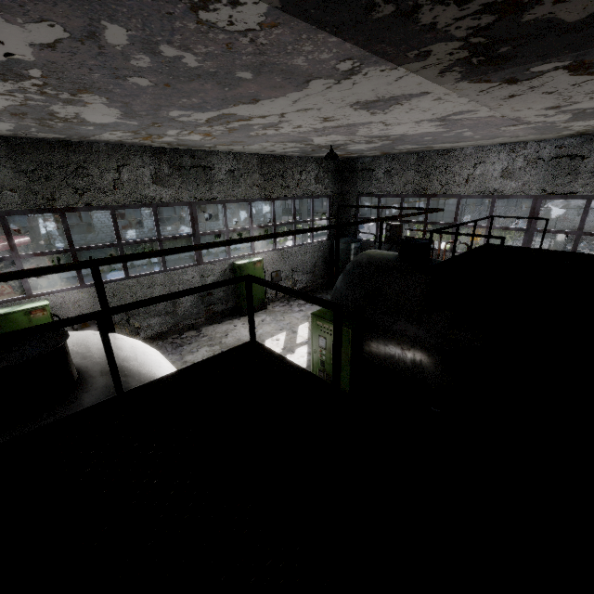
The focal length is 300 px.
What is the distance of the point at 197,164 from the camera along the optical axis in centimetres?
1107

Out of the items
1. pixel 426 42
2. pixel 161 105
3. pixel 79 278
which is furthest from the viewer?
pixel 79 278

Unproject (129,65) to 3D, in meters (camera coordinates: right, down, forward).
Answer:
(-1.96, -2.71, 3.47)

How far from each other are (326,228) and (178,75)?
472cm

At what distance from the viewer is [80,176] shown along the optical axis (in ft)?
29.0

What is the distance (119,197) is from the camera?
9.63 meters

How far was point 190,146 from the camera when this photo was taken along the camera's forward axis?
10.1 m

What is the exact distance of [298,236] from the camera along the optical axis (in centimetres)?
3622

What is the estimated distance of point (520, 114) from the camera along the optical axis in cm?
641

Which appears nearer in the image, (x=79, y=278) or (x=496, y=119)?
(x=496, y=119)

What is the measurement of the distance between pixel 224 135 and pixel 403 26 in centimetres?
660

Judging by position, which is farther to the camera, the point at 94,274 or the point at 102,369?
the point at 94,274

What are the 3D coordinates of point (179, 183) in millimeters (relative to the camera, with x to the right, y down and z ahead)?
(-4268, -4133, 10797)

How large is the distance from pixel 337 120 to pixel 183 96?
11.1 ft

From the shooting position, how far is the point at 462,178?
1239 cm

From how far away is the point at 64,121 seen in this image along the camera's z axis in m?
6.14

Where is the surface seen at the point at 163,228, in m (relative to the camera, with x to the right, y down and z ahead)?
(-14.91, -7.64, 33.25)

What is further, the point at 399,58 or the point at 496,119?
the point at 496,119

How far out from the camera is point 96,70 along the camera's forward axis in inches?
141

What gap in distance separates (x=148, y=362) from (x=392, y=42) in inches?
184

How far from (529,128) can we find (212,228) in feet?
111

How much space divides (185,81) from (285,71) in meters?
1.39

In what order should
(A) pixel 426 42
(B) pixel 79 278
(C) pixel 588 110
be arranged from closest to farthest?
(A) pixel 426 42 → (C) pixel 588 110 → (B) pixel 79 278
